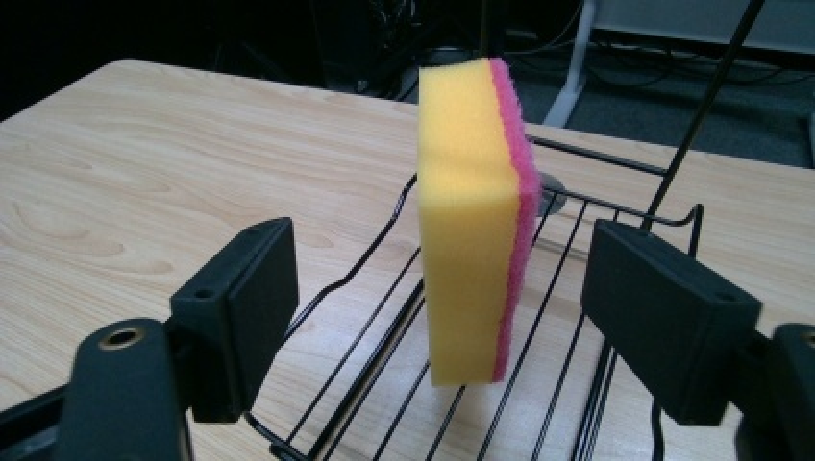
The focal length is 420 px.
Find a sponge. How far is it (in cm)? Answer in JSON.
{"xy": [479, 177], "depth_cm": 10.3}
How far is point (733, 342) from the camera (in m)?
0.07
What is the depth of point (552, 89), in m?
1.56
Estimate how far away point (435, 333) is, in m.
0.14
